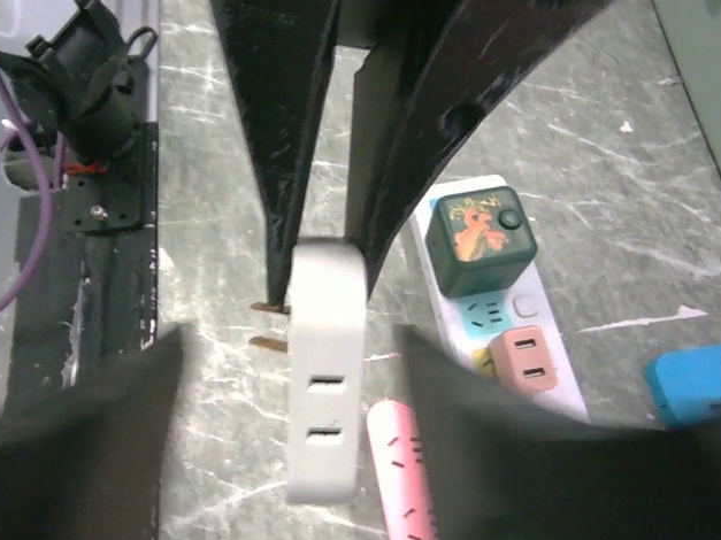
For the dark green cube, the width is 2.7 inches.
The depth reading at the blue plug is 13.8 inches.
